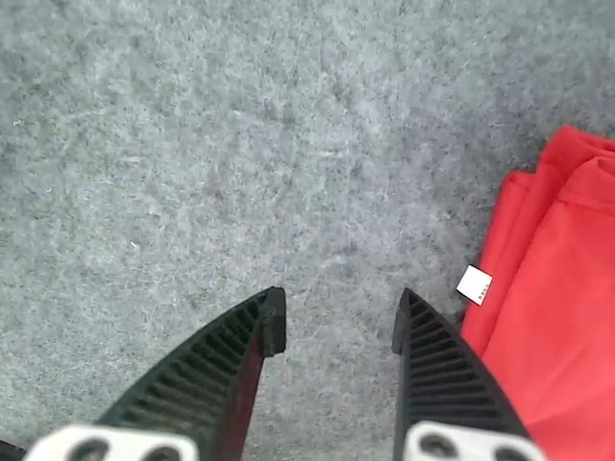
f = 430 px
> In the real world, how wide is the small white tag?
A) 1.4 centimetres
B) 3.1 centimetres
A) 1.4 centimetres
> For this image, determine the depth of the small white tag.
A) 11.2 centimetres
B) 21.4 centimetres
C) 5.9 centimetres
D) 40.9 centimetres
B) 21.4 centimetres
